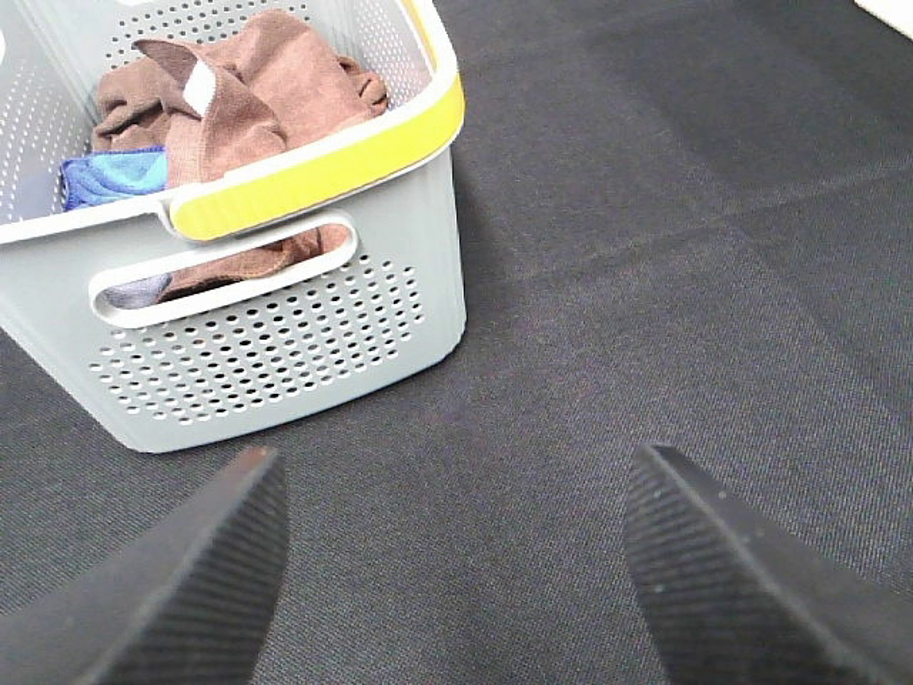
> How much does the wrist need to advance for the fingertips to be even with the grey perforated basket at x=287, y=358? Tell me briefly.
About 252 mm, forward only.
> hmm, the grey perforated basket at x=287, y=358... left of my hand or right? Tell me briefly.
left
